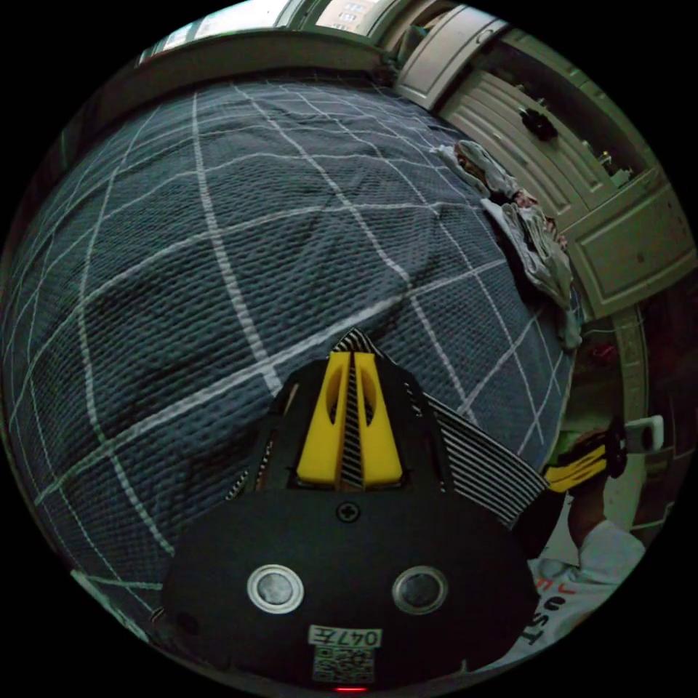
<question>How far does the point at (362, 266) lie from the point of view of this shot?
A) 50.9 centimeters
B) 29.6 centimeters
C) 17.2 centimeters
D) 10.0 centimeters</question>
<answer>B</answer>
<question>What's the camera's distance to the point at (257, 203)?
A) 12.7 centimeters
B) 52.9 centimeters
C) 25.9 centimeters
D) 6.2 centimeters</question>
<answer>C</answer>
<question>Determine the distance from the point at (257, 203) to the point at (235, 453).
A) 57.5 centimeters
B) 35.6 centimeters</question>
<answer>B</answer>
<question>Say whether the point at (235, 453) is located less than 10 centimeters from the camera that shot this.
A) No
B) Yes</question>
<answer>A</answer>
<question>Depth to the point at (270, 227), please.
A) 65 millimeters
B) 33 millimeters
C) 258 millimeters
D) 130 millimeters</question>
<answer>C</answer>
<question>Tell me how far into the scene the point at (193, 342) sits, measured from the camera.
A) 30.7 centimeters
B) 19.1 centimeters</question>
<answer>B</answer>
